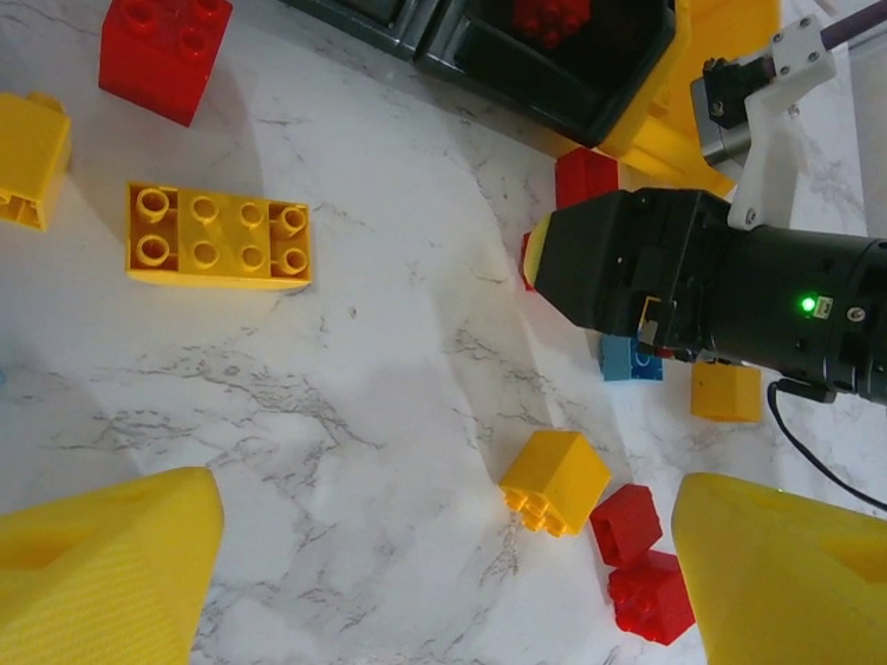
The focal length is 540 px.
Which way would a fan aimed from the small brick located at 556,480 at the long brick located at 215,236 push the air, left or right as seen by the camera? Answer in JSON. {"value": "left"}
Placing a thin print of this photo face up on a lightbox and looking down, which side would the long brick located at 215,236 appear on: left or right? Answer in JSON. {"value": "left"}
